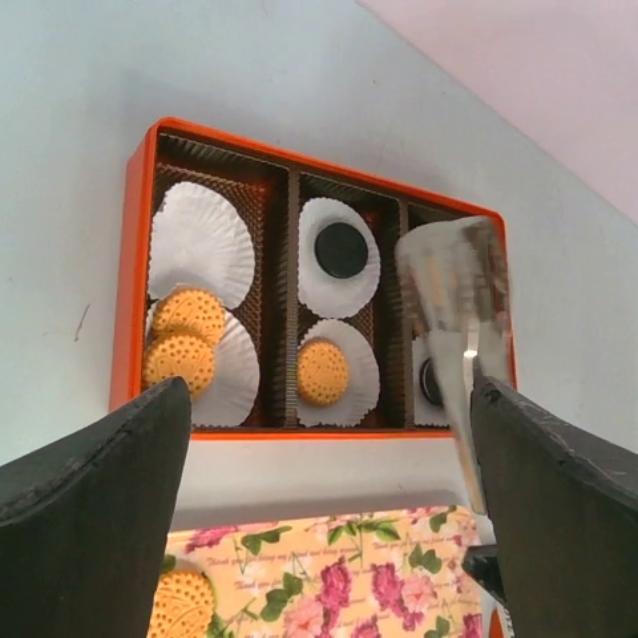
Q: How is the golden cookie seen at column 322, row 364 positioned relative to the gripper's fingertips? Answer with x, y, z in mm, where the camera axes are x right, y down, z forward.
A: (-8, 16, 289)
